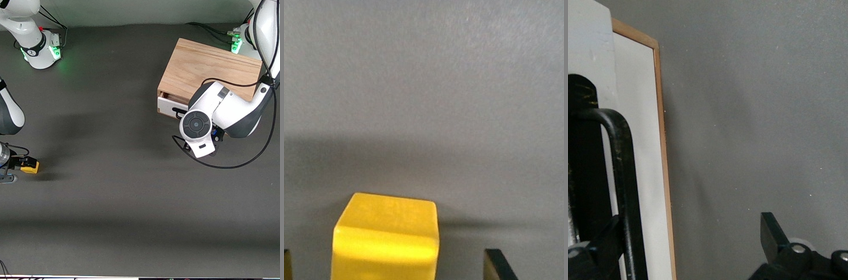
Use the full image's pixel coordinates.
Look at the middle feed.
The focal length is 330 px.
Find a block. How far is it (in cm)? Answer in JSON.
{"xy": [383, 266], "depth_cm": 14.4}
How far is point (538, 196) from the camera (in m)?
0.19
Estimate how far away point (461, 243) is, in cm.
20.0
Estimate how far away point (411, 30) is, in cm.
17.9
